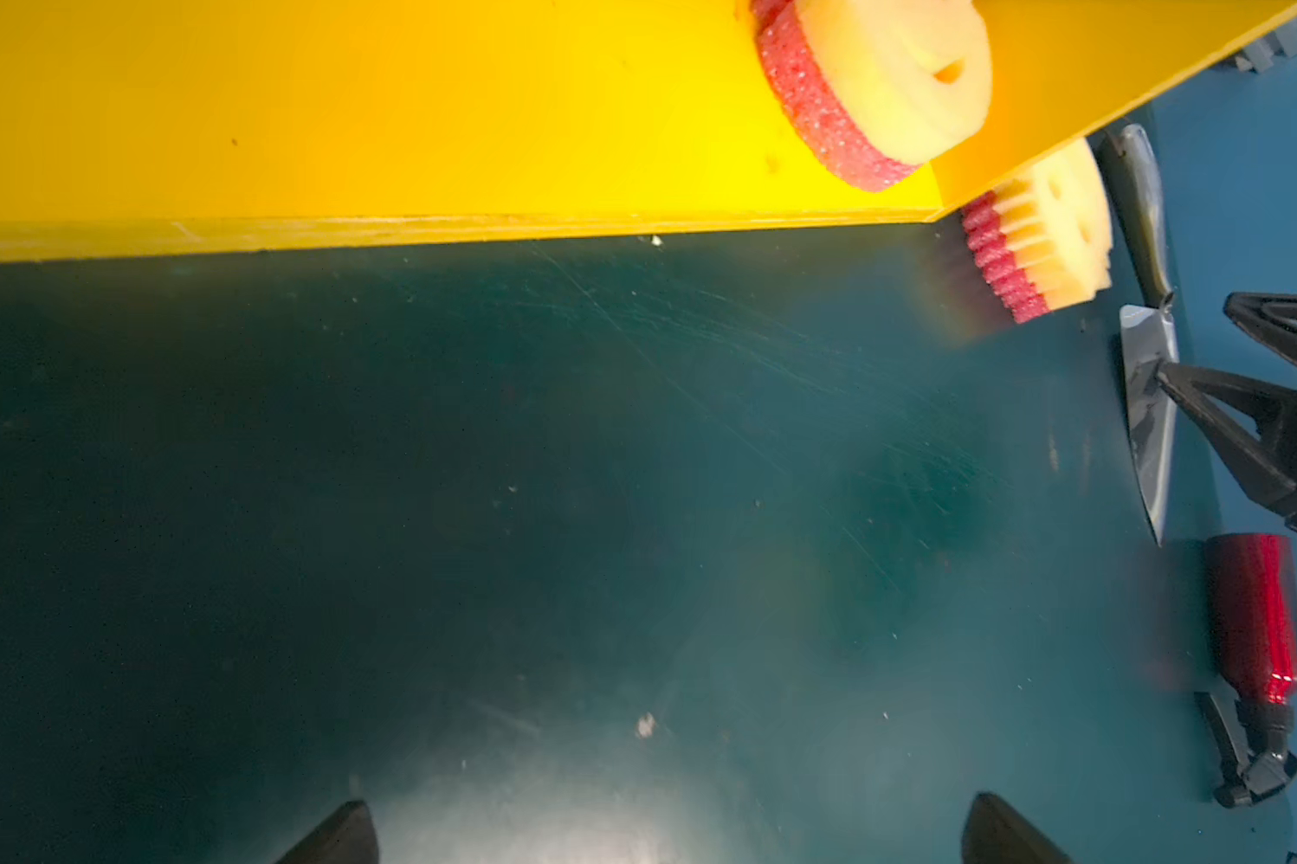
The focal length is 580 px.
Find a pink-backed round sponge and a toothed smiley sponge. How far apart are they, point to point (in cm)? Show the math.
Pink-backed round sponge: pixel (816, 115), depth: about 21.2 cm
Toothed smiley sponge: pixel (874, 32), depth: about 18.9 cm
Difference across the image: about 1.7 cm
Depth difference = 21.2 - 18.9 = 2.3 cm
Total distance = sqrt(difference across the image^2 + depth difference^2) = sqrt(1.7^2 + 2.3^2) = 2.9 cm
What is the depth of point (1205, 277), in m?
0.552
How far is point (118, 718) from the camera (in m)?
0.106
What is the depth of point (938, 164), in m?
0.270
